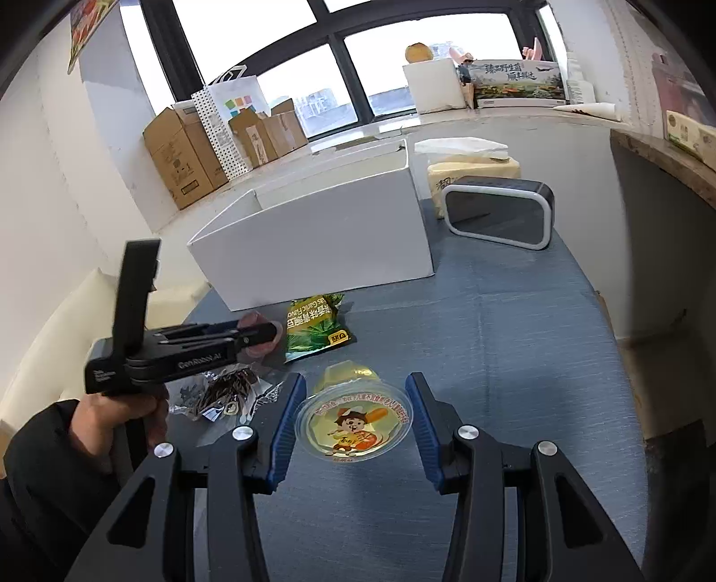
[INFO] depth of the point at (271, 537): 0.132 metres
[INFO] the point at (220, 245) distance from lens: 0.290 metres
[INFO] the point at (193, 351) depth (from camera): 0.164 metres
[INFO] additional distance the point at (293, 84) beyond the point at (411, 191): 0.603 metres
